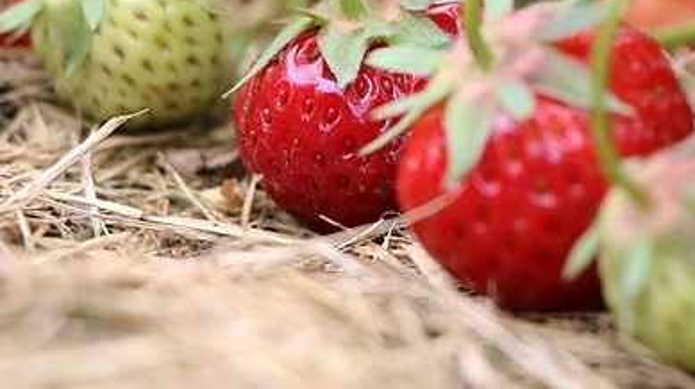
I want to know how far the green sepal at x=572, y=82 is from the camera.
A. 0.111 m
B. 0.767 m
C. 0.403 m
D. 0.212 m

D

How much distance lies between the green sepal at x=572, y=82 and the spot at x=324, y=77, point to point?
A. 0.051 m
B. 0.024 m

A

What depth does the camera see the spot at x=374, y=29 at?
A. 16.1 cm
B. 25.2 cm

B

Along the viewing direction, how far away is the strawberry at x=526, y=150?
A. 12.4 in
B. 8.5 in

B

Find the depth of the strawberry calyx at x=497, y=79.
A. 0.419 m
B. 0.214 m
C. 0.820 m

B

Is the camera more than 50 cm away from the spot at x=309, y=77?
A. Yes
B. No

B

